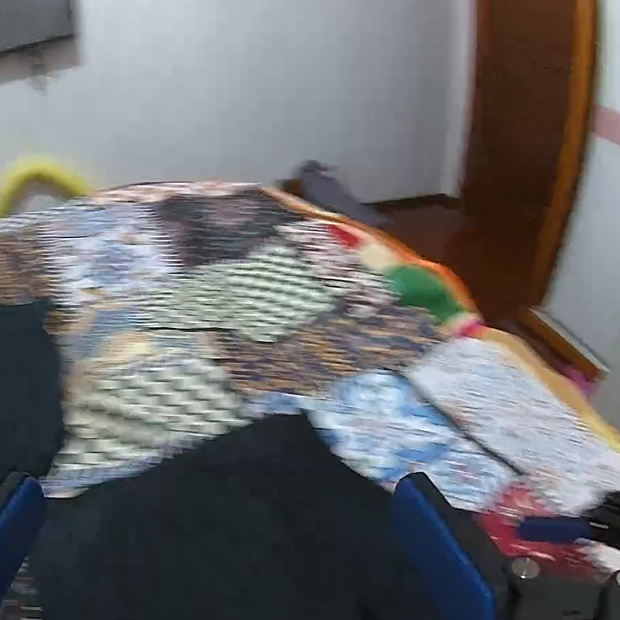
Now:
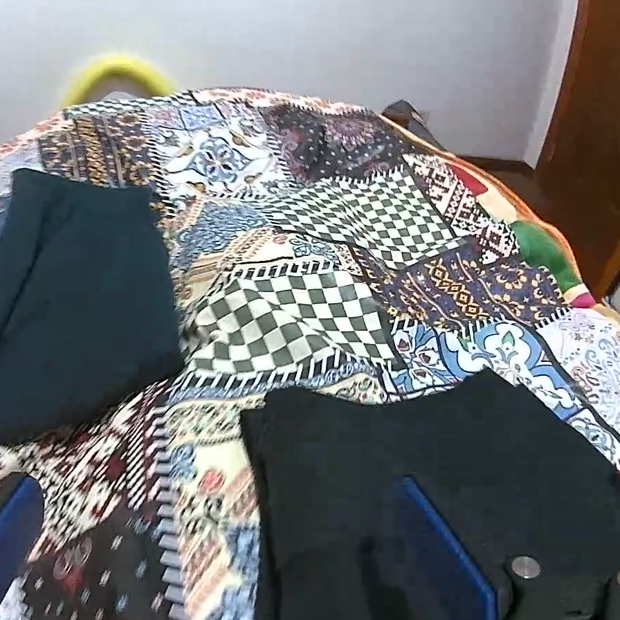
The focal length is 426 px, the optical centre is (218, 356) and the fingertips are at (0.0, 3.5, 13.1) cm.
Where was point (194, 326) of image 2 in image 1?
[72, 426]
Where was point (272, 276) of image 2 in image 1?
[132, 374]
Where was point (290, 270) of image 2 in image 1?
[149, 366]
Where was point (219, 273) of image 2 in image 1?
[91, 377]
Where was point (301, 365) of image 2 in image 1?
[158, 450]
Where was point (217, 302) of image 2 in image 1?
[87, 403]
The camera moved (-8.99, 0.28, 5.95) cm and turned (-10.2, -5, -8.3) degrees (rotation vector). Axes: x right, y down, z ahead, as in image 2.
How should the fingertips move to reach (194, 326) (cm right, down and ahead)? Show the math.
Same point in image 1: (72, 426)
Lens distortion: too large to triangulate
Estimated depth ≈ 34.9 cm
Right of the camera = (x - centre x) × depth / focal length = (194 - 218) × 34.9 / 426 = -2.0 cm
Down from the camera = (y - centre y) × depth / focal length = (326 - 356) × 34.9 / 426 = -2.5 cm
Offset = (right, down, depth) - fingertips = (-2.0, -2.5, 34.9) - (0.0, 3.5, 13.1) = (-2.0, -6.0, 21.8) cm
Is that point where the fingertips would close? no
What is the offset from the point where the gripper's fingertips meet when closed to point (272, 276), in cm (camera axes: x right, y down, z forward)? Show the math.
Same point in image 1: (132, 374)
Lens distortion: small
With the camera's turn undone = (132, 374) rotated by (10.2, 5, 8.3) degrees = (173, 288)
Parallax in x = 173 - 272 = -99 px
Pixels from centre = 173 - 218 = -45 px
Depth = (focal length × move right - pixels from centre × move ahead) / parallax = (426 × (-8.99) - (-45) × 5.95) / (-99) = (-3829.74 - (-267.75)) / (-99) = -3561.99 / (-99) = 36.0 cm
Right of the camera ≈ 4.7 cm
Down from the camera ≈ -6.9 cm
Offset = (right, down, depth) - fingertips = (4.7, -6.9, 36.0) - (0.0, 3.5, 13.1) = (4.7, -10.4, 22.9) cm
Is that point where the fingertips would close? no
